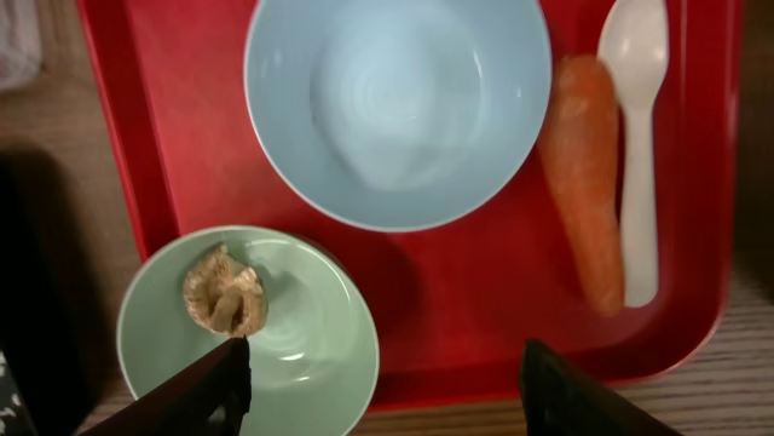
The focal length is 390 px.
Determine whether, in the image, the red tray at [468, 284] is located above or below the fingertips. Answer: above
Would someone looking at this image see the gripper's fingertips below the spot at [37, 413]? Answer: no
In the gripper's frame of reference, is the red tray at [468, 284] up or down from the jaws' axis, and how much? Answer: down: 5.5 centimeters
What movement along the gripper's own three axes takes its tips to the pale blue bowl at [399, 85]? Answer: right: 0.6 centimeters / up: 4.6 centimeters / forward: 13.3 centimeters
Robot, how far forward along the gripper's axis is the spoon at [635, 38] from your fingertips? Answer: 12.8 centimeters
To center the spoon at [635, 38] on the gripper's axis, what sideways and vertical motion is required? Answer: right: 11.6 centimeters / up: 6.8 centimeters
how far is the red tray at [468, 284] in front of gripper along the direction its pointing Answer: 10.8 centimeters
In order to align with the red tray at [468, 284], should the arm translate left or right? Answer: right
